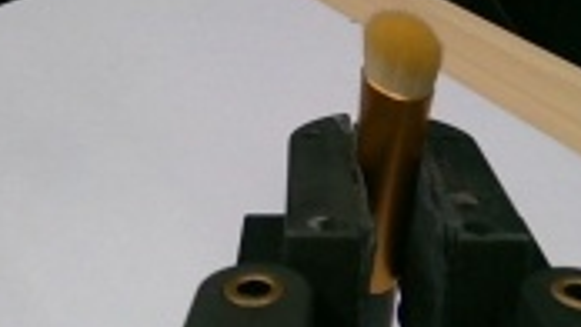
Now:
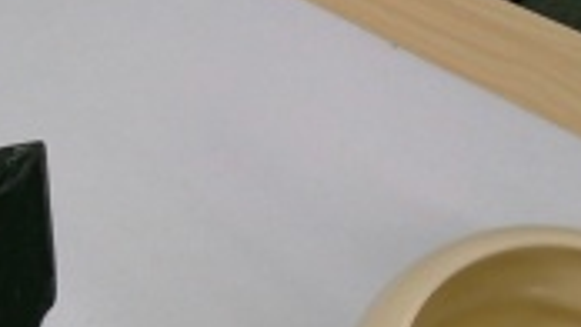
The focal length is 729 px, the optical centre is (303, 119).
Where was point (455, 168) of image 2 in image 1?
out of view
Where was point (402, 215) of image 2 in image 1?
out of view
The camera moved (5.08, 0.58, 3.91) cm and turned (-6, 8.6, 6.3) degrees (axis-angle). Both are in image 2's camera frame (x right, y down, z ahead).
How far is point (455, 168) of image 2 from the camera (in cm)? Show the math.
Match in image 1: out of view, so can't triangulate
Depth ≈ 31.9 cm
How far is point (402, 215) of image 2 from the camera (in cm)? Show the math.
Match in image 1: out of view, so can't triangulate
Depth ≈ 30.2 cm
